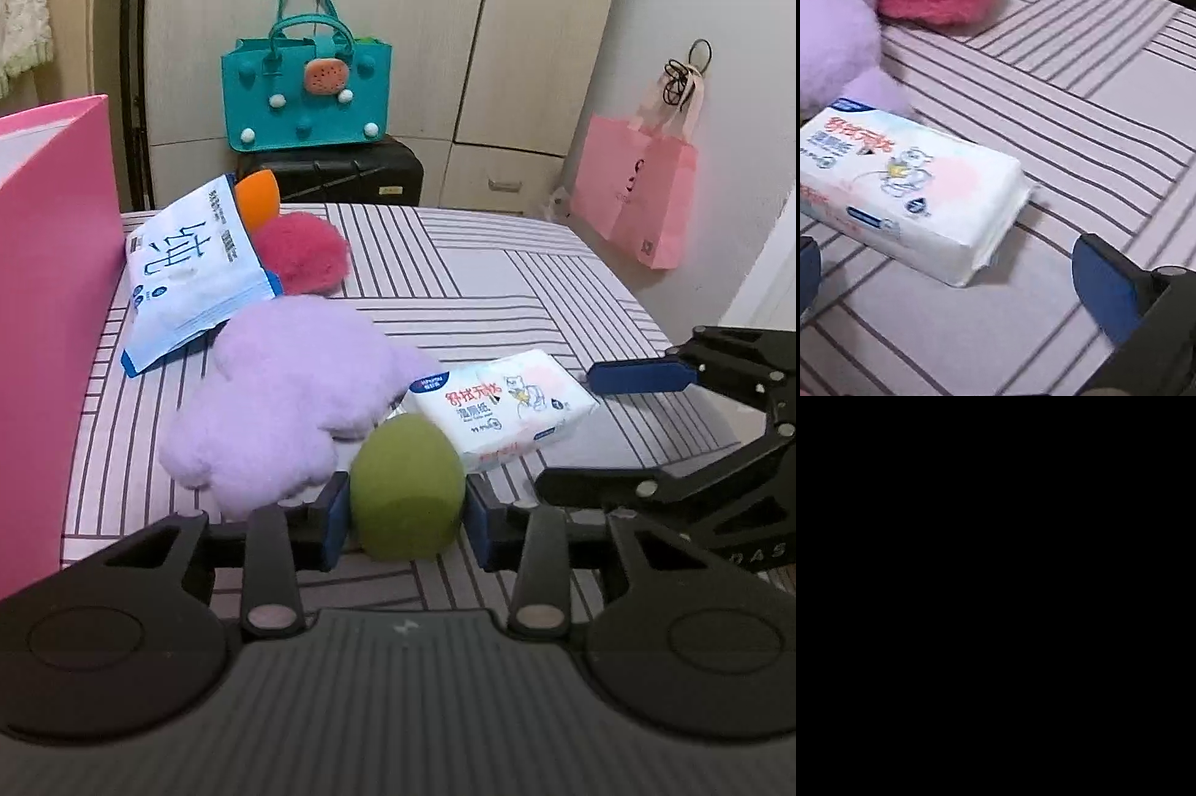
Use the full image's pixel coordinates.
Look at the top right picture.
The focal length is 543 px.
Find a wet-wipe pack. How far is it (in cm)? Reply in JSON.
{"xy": [897, 191], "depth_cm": 16.2}
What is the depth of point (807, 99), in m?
0.203
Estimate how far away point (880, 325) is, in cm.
14.8
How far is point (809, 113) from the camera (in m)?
0.207
